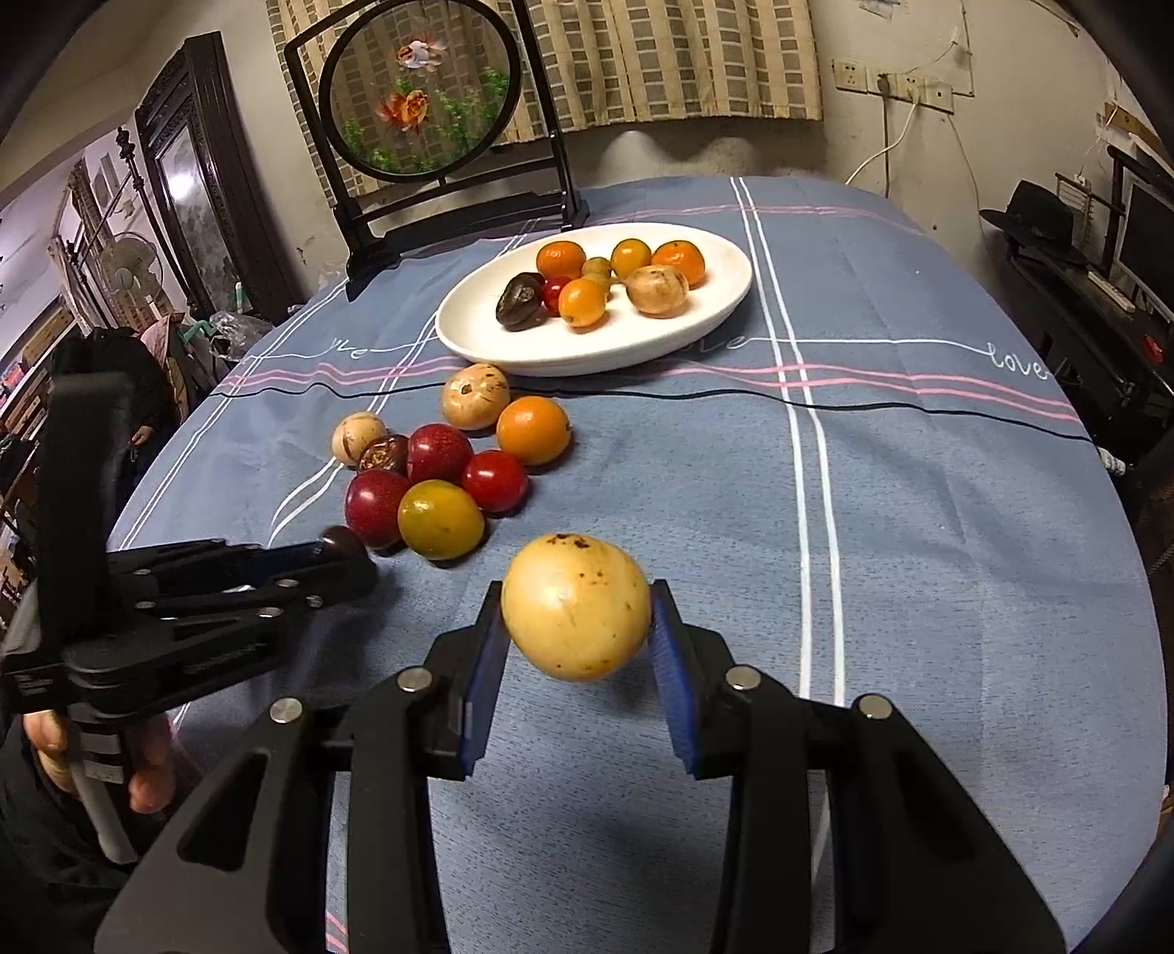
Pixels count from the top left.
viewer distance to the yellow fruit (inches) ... 3.9
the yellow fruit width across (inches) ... 1.4
